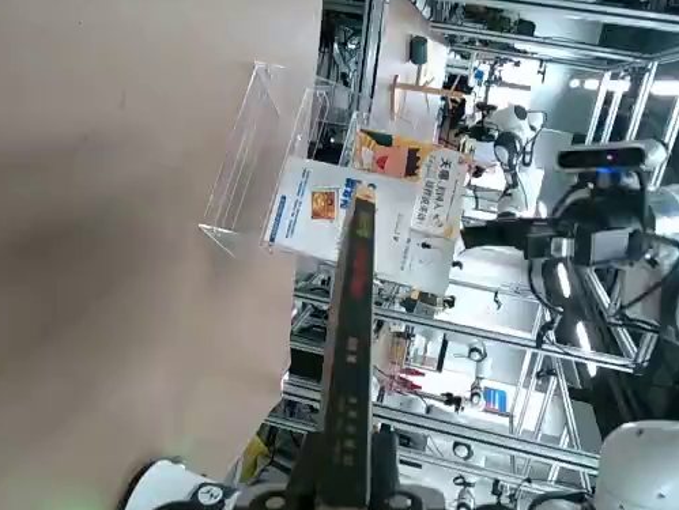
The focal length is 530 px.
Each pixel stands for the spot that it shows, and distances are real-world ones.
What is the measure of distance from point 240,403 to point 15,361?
0.693m

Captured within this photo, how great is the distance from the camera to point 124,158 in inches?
26.27

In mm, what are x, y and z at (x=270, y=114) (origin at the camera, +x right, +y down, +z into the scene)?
(-133, -272, 1062)

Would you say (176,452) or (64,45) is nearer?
(64,45)

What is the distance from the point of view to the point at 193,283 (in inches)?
35.21

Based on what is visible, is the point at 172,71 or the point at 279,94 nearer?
the point at 172,71

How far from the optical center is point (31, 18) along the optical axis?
509mm

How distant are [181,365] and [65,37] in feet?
1.749

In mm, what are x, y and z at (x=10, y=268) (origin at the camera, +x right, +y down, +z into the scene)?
(-316, 14, 531)

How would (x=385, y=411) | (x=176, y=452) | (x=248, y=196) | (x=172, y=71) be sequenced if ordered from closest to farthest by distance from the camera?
(x=172, y=71) < (x=176, y=452) < (x=248, y=196) < (x=385, y=411)

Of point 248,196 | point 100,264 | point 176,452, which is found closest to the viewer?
point 100,264

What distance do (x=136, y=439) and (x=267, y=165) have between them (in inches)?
22.59

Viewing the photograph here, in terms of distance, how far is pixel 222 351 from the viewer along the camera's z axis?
105.6 cm

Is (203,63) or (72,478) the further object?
(203,63)

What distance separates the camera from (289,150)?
46.96 inches

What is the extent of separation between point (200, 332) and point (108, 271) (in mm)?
300

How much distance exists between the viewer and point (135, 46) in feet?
2.127

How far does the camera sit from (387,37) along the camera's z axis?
6.401 feet

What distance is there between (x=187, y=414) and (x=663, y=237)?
31.69 inches

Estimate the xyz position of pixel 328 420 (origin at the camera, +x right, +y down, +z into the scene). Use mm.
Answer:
(-3, 43, 135)

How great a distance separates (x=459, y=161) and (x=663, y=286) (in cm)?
47.8

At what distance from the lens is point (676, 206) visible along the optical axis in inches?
21.74

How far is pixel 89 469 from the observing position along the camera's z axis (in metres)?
0.704
